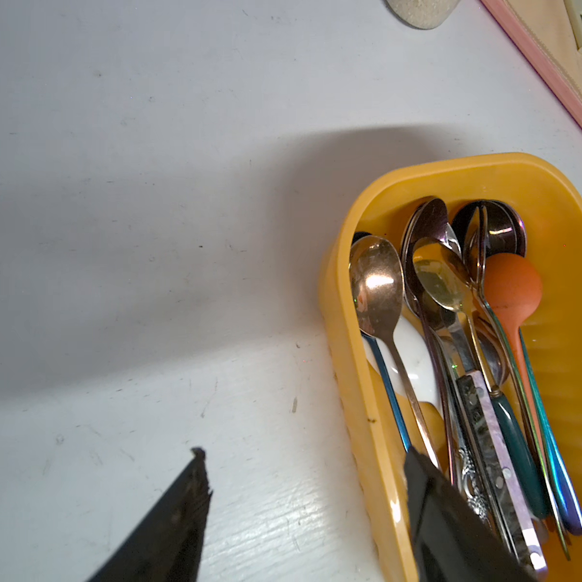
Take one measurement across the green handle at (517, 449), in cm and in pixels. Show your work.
Physical span ~ 7.8 cm
Edge pixels: (496, 396), (544, 517)
Apparent span = sqrt((544 - 496)**2 + (517 - 396)**2) = 130 px
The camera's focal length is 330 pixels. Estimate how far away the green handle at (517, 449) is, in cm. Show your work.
Distance = focal length * physical span / apparent span = 330 * 7.8 / 130 = 19.8 cm
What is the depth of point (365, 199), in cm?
14.4
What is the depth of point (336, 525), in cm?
19.0
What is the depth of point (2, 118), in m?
0.165
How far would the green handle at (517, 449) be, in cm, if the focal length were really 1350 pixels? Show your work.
Distance = focal length * physical span / apparent span = 1350 * 7.8 / 130 = 81.0 cm
